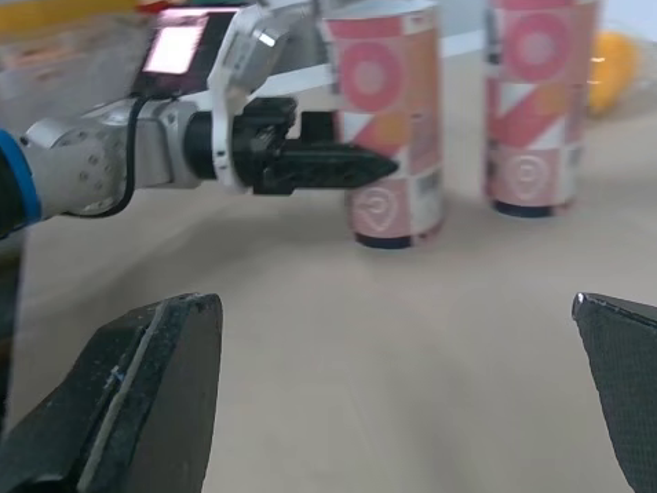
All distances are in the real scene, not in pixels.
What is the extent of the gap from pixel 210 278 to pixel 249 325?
0.189ft

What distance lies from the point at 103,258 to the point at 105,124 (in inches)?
3.60

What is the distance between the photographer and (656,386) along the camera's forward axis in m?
0.075

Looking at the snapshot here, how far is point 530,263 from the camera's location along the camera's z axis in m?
0.315

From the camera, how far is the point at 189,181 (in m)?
0.363

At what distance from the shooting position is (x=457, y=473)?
20.3 cm

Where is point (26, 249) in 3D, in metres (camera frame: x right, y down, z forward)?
(-0.220, 0.003, 0.397)

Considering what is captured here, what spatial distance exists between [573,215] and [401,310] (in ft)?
0.489

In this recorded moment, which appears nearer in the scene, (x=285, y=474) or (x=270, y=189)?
(x=285, y=474)

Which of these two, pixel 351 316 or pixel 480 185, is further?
pixel 480 185

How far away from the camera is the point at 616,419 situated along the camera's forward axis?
0.285 feet

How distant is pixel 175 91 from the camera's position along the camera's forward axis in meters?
0.348

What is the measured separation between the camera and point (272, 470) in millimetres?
215

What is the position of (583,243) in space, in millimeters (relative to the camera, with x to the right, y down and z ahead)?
(157, -2, 327)

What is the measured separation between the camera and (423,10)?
286 mm

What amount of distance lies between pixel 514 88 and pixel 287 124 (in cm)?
14.4

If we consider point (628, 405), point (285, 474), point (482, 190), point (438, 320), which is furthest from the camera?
point (482, 190)

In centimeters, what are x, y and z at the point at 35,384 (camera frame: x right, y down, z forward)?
(-14.9, 7.1, 27.6)

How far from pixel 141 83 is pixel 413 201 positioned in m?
0.196

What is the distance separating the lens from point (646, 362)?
78 mm

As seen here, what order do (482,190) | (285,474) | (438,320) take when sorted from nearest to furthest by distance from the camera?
(285,474) → (438,320) → (482,190)

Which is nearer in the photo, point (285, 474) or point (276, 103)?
point (285, 474)

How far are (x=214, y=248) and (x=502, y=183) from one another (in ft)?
0.660
